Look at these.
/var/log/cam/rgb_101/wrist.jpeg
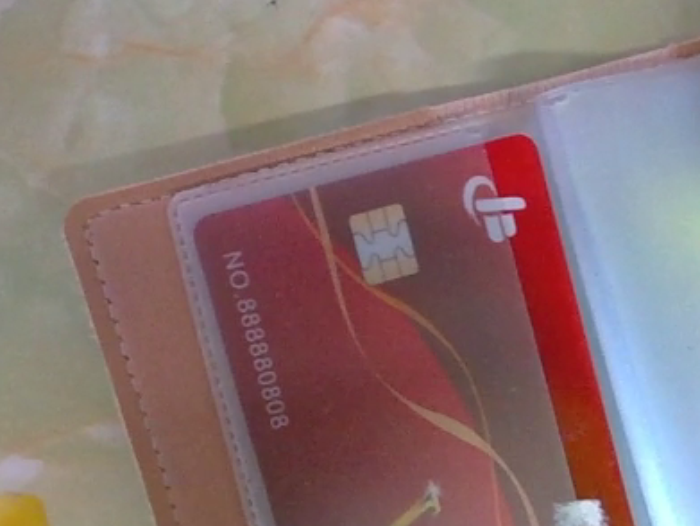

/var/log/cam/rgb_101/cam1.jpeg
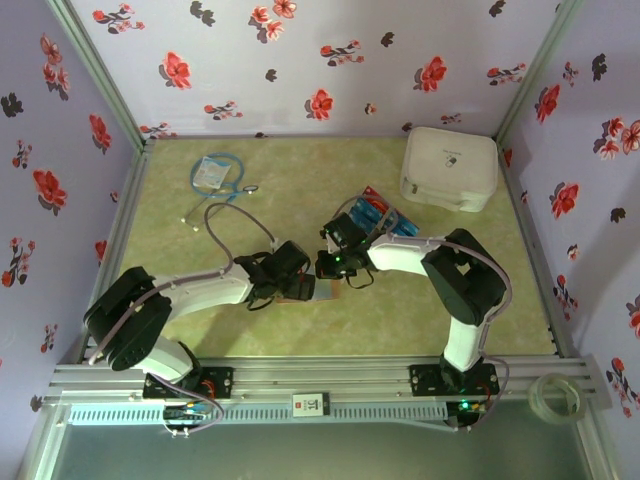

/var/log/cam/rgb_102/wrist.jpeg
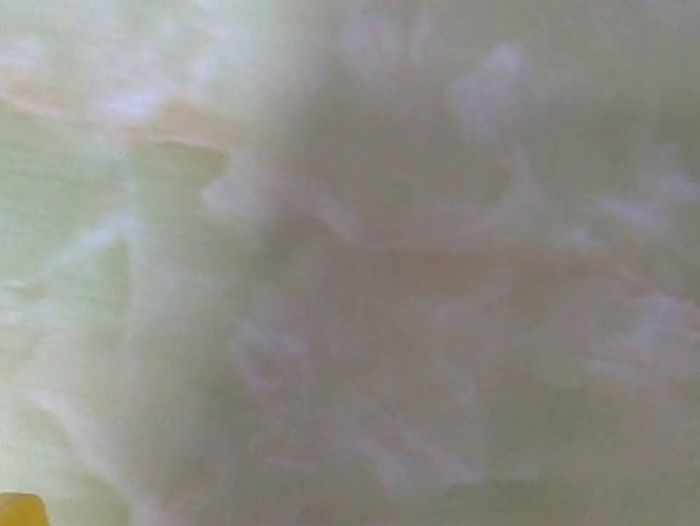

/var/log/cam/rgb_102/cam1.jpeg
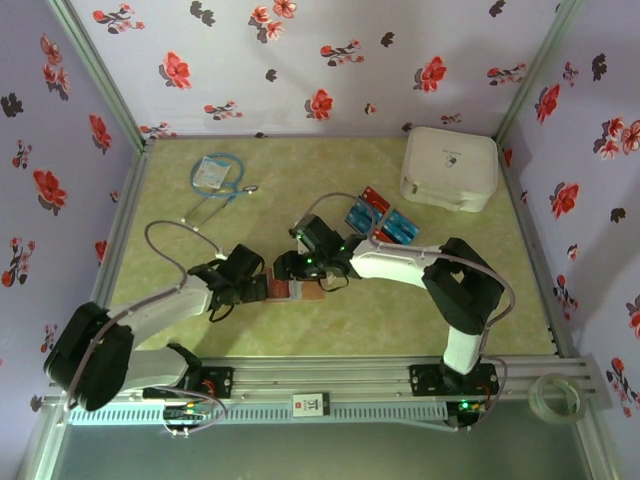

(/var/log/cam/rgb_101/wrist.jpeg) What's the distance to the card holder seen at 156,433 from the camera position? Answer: About 11.3 cm.
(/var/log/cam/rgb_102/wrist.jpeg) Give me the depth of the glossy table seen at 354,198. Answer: About 11.0 cm.
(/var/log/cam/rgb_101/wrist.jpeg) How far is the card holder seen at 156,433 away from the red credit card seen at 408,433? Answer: About 4.0 cm.
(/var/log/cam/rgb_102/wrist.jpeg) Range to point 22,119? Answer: About 11.2 cm.
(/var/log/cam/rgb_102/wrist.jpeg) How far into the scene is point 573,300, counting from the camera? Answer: About 10.9 cm.
